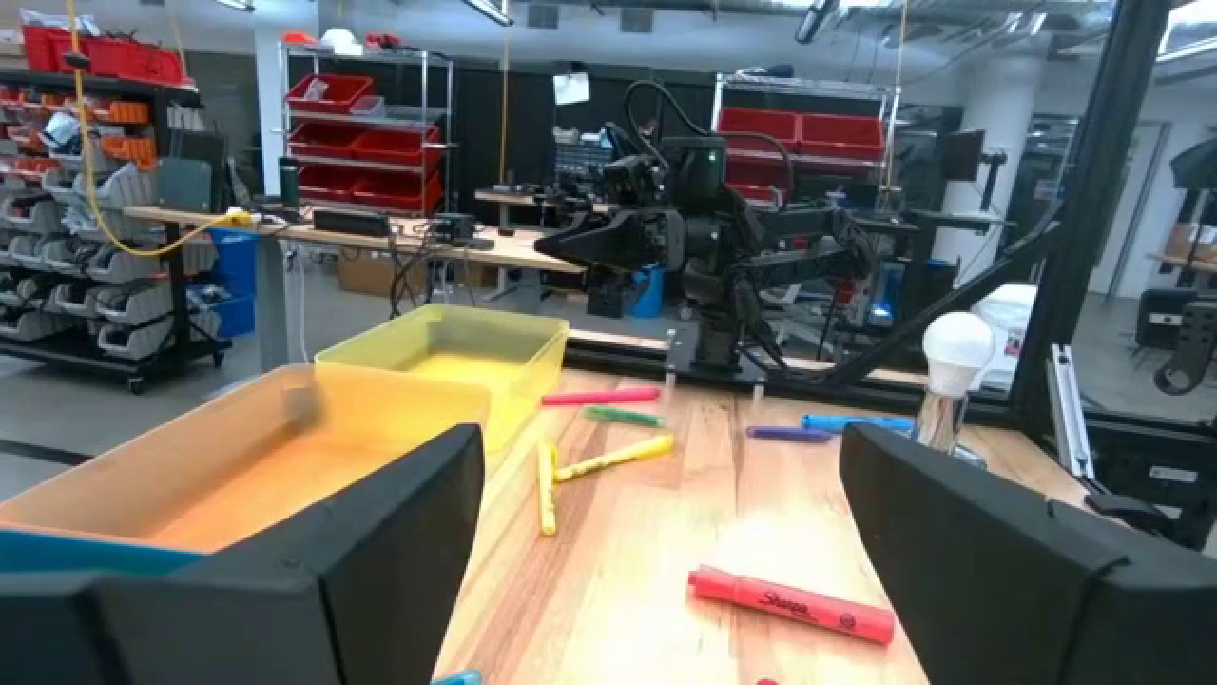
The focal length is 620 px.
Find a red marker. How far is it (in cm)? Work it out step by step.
Location: (864, 621)
Endpoints: (688, 577), (893, 629)
Size in pixels = sqrt((893 - 688)**2 + (629 - 577)**2) = 211 px
True size ~ 12.2 cm
Distance from the camera = focal length * true size / size in pixels = 620 * 12.2 / 211 = 35.8 cm
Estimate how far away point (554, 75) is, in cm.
494.3
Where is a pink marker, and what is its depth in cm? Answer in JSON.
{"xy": [639, 392], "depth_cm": 71.2}
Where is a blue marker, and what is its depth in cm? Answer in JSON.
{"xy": [818, 421], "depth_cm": 65.7}
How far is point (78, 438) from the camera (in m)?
2.251
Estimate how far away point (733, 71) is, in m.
4.810
